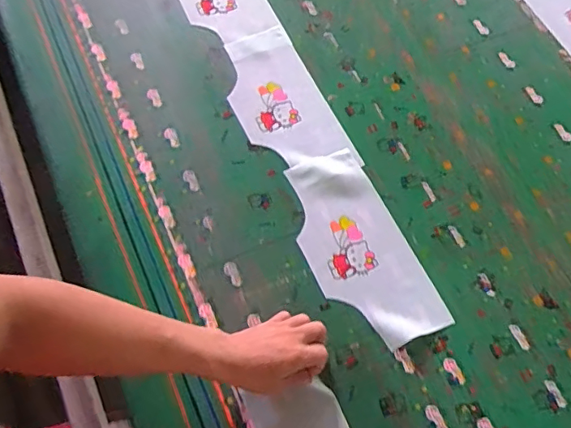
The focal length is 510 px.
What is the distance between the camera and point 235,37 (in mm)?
836

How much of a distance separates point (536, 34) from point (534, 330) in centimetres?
52.1

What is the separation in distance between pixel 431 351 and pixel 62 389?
455mm

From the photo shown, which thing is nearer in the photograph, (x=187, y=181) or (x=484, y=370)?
(x=484, y=370)

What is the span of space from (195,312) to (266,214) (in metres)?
0.164

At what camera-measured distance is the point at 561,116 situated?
0.815 meters

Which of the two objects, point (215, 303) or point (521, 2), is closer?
point (215, 303)

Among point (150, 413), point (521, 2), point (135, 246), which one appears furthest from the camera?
point (521, 2)

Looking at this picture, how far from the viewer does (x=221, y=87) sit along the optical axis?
0.792 m

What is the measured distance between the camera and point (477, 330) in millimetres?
664

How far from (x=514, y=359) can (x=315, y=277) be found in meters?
0.274

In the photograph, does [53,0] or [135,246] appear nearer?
[135,246]

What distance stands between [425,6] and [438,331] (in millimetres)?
565

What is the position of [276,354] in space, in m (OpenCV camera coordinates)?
(-0.010, 0.155, 0.562)

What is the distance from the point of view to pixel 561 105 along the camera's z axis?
82.2 cm

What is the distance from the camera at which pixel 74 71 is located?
77.7 cm

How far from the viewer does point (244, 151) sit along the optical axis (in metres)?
0.744

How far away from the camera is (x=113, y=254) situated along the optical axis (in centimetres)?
70.3

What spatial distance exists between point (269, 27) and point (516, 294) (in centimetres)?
56.4

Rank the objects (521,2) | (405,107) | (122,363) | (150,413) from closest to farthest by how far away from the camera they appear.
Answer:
(122,363) → (150,413) → (405,107) → (521,2)

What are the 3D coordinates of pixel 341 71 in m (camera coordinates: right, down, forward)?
(0.090, -0.231, 0.827)

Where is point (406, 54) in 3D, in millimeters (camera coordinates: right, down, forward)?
(199, -262, 839)

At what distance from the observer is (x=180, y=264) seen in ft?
2.213
